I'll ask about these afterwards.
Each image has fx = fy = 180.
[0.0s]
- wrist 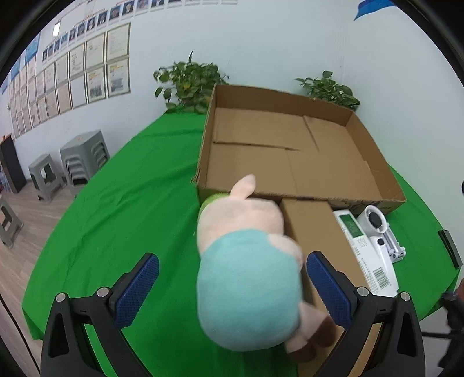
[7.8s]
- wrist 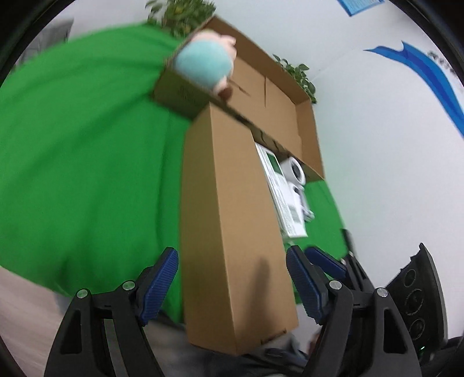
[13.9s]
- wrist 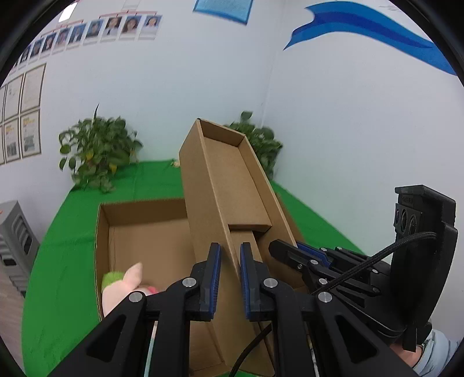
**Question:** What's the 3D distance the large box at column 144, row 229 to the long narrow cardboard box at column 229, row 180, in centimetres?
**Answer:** approx. 27.5 cm

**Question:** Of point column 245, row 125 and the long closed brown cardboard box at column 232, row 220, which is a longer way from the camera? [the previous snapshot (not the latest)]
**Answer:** point column 245, row 125

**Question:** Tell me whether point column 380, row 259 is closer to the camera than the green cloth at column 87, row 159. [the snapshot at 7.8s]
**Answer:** no

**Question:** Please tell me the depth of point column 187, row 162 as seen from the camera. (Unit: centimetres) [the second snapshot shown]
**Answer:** approx. 22.4 cm

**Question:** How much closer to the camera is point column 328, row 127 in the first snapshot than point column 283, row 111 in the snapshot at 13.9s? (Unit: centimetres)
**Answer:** 51.5 cm

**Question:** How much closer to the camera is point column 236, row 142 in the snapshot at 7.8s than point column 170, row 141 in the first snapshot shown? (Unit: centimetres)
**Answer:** 34.6 cm

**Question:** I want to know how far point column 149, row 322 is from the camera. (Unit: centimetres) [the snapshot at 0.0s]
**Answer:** approx. 17.1 cm

